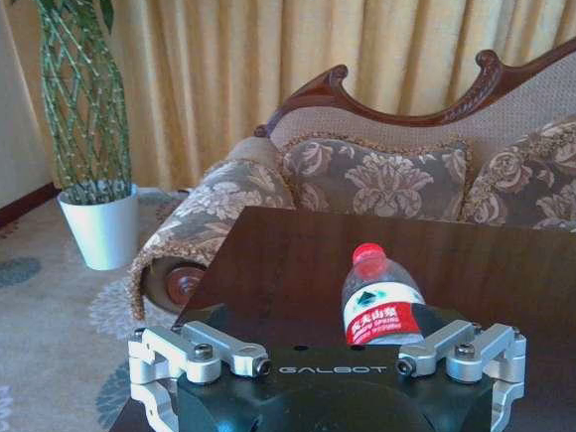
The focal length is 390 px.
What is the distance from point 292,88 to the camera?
7.001ft

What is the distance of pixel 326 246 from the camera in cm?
46.3

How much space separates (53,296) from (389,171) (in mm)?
1467

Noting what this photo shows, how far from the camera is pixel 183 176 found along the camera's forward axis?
2447 mm

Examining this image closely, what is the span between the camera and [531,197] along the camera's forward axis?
1314 mm

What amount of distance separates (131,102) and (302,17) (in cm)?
107.5

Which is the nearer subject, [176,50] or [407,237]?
[407,237]

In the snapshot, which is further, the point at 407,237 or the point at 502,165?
the point at 502,165

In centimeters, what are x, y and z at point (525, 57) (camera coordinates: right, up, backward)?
(118.5, 79.2, -190.5)

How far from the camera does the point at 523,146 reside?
1344 mm

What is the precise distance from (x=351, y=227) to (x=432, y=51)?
5.877 feet

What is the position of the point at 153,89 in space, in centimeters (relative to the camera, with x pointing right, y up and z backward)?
(-74.4, 69.9, -219.5)

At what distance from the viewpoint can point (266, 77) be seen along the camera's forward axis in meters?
2.119

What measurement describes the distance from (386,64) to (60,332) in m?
1.906

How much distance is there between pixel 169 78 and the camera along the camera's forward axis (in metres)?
2.198

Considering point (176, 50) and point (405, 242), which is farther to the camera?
point (176, 50)

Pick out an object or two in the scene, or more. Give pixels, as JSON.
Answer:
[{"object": "red-capped water bottle", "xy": [379, 300]}]

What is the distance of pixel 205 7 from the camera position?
2007 millimetres
